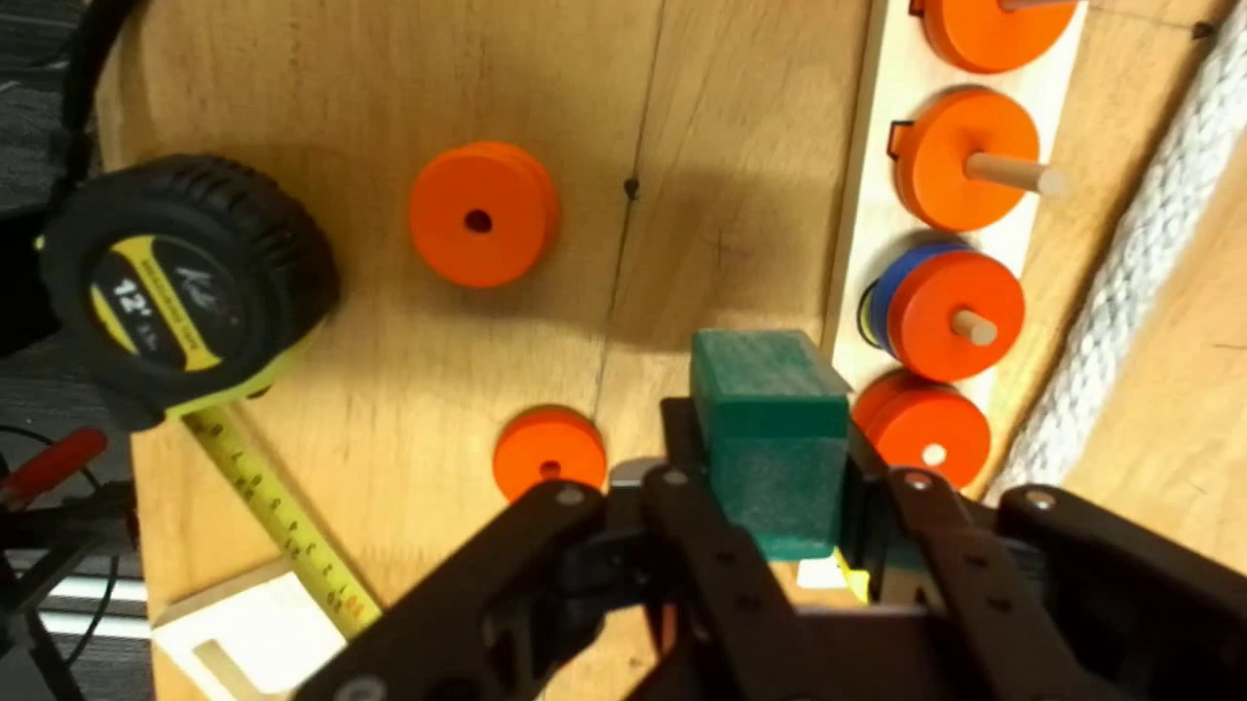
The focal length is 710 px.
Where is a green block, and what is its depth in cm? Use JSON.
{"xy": [774, 477], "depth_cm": 14.3}
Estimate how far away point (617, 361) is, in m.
0.23
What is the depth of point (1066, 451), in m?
0.24
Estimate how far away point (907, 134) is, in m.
0.20
